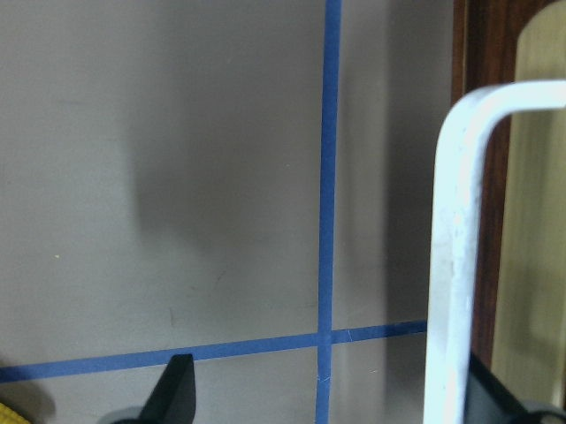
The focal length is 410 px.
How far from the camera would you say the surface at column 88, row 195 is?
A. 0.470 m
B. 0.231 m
B.
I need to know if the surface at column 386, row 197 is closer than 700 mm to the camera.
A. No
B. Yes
B.
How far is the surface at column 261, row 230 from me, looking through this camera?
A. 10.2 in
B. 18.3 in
A.
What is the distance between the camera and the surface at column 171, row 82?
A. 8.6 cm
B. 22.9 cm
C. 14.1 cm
B.
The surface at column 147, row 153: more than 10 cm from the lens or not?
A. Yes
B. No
A.
